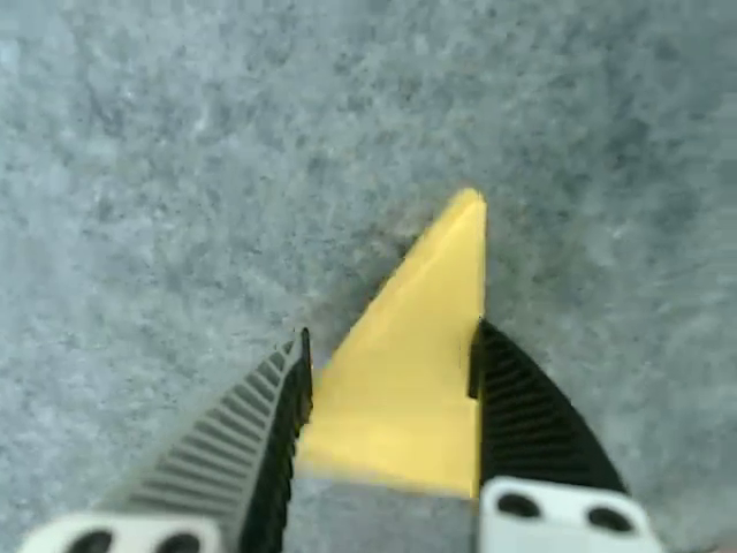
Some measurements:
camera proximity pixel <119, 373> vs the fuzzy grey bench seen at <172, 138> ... fuzzy grey bench seen at <172, 138>
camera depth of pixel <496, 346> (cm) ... 10.8
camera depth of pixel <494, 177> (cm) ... 9.1
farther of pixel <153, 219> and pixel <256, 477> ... pixel <153, 219>
